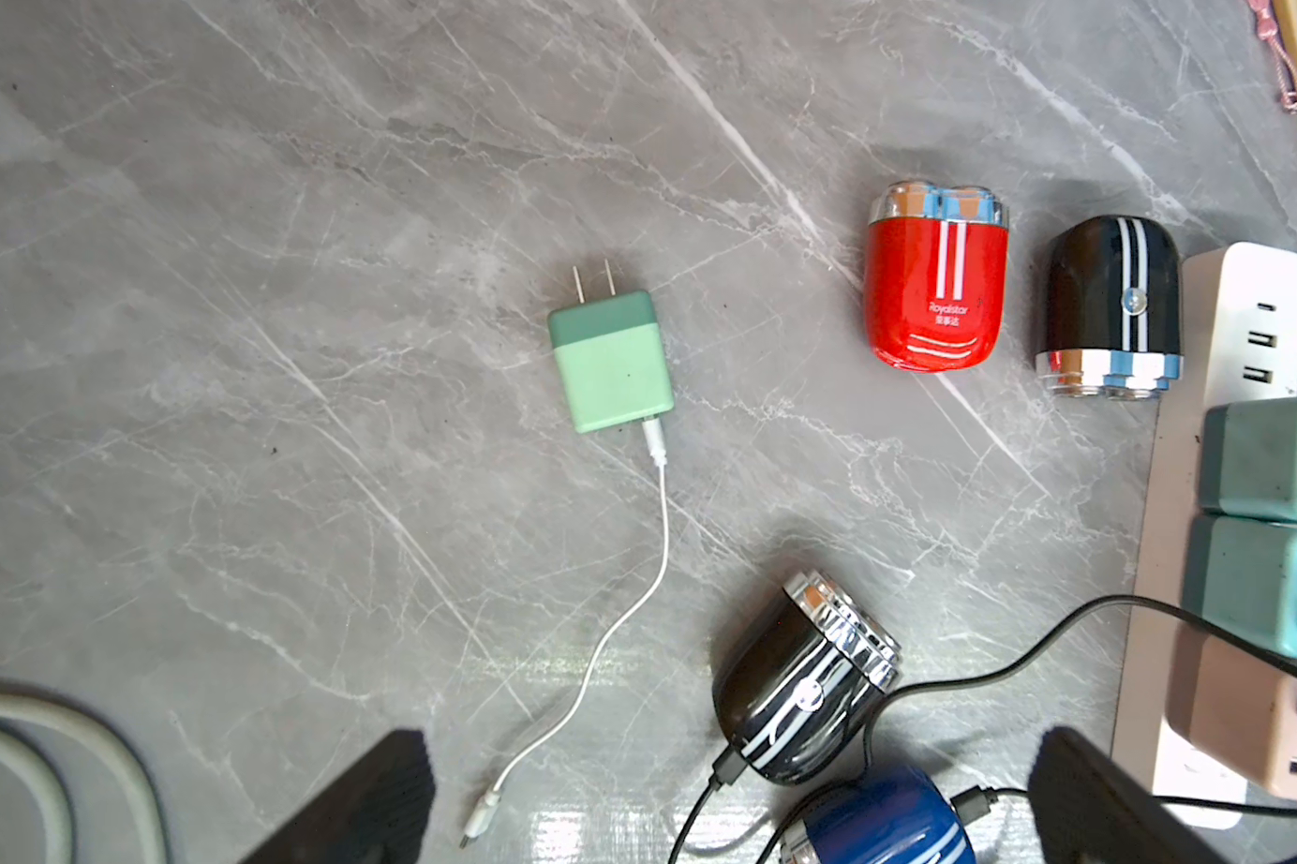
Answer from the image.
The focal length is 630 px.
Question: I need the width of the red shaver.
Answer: Approximately 2.1 inches.

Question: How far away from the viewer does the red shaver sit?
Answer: Maybe 9.6 inches.

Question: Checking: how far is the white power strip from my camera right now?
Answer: The camera is 10.3 inches from the white power strip.

